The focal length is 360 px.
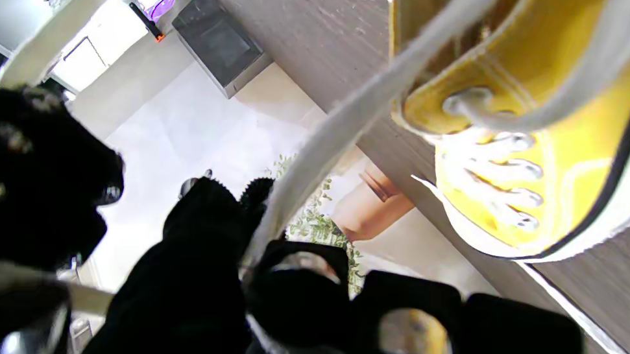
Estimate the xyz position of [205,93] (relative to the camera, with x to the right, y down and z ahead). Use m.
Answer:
(-0.221, -0.166, 0.710)

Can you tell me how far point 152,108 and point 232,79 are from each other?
0.19 metres

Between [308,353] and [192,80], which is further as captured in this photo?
[192,80]

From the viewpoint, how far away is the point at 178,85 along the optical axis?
0.74m

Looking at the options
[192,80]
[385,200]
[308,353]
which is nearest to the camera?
[308,353]

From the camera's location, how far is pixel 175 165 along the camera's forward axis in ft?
2.18

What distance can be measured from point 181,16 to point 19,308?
0.84 metres

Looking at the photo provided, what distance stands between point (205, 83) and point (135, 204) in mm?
276

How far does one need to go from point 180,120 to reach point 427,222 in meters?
0.51

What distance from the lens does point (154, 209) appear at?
2.102ft

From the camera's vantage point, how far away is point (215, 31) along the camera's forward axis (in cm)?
74.8

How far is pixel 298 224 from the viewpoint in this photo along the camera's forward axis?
542 millimetres

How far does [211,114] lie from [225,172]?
0.13m

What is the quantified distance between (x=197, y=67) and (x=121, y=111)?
0.19m

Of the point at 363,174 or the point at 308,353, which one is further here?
the point at 363,174

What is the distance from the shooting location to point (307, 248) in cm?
10.1

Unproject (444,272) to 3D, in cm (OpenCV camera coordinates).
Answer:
(16.3, 12.2, 45.0)

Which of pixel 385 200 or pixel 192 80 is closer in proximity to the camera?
pixel 385 200

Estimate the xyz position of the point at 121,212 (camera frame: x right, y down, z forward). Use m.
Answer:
(-0.373, 0.069, 0.653)

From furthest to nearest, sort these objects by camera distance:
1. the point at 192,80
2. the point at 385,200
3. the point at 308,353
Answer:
the point at 192,80 > the point at 385,200 > the point at 308,353

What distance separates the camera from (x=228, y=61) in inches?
27.95

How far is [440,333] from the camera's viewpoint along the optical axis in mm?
82

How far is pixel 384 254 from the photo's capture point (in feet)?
1.59
